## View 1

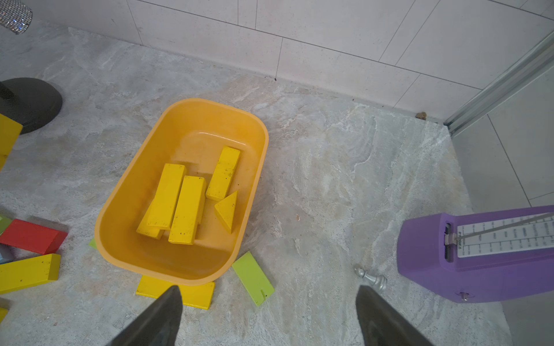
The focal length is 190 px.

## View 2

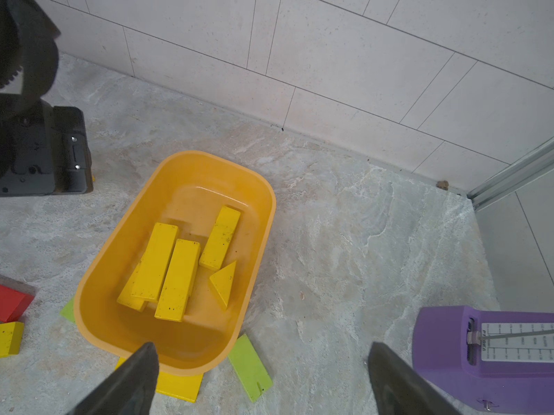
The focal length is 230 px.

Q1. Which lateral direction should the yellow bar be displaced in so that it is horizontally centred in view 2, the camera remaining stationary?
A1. right

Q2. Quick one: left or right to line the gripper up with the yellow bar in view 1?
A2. left

